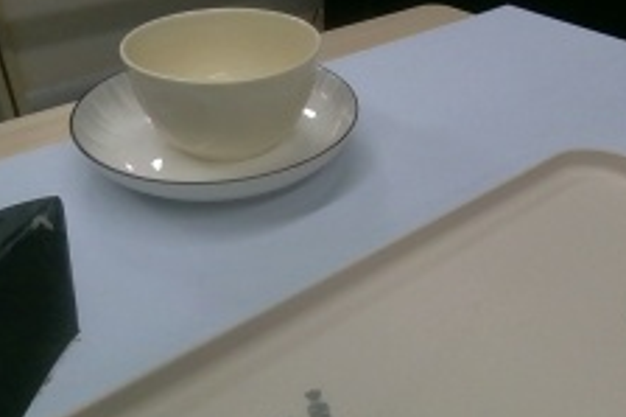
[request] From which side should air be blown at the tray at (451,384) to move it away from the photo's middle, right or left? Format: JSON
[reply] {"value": "left"}
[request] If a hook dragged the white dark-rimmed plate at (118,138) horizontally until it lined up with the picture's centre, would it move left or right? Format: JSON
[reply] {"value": "right"}
